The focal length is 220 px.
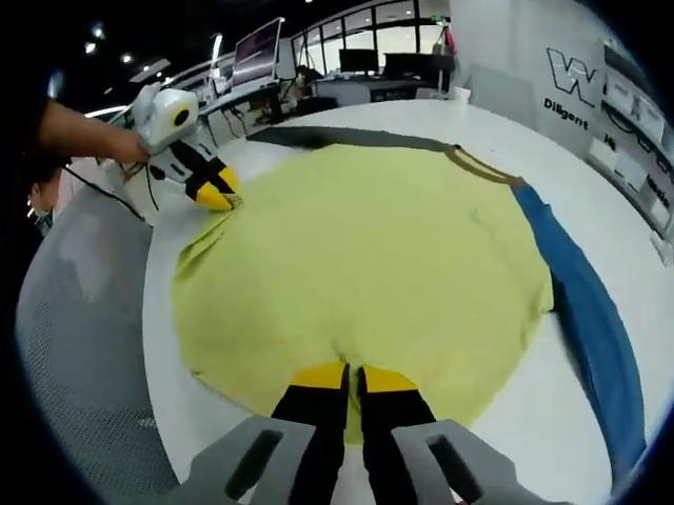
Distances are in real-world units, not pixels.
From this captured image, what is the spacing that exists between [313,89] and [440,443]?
10.282 feet

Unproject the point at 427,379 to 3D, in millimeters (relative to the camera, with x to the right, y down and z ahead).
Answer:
(45, 67, 111)

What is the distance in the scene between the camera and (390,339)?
0.130 meters

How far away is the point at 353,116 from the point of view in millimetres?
480

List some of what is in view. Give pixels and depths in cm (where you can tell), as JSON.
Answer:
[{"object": "blue strip", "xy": [590, 305]}, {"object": "garment", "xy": [368, 253], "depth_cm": 17.5}, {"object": "chair", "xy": [84, 347]}]

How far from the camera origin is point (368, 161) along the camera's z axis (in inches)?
11.00

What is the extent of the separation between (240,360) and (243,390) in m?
0.021

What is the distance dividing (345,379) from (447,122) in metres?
0.591

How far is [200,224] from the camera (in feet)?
0.757

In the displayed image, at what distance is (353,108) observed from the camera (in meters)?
0.550

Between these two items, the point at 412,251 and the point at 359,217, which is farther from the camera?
the point at 359,217

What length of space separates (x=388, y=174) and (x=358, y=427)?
255mm

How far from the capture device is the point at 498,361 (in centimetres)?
10.9

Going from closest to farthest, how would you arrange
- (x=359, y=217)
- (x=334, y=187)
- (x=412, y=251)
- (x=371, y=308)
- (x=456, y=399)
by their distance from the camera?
(x=456, y=399), (x=371, y=308), (x=412, y=251), (x=359, y=217), (x=334, y=187)

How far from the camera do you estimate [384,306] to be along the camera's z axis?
5.69 inches

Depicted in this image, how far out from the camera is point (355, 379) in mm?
113

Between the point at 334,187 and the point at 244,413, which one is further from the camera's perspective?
the point at 334,187

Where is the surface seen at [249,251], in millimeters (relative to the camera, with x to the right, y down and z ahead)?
(-91, -11, 188)
